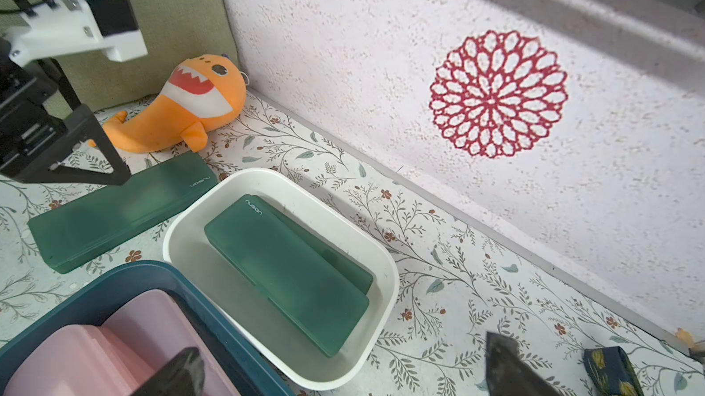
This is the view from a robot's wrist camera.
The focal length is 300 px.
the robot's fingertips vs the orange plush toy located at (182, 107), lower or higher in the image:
lower
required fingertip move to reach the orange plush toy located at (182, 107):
left by 9.5 in / up by 0.2 in / forward by 14.9 in
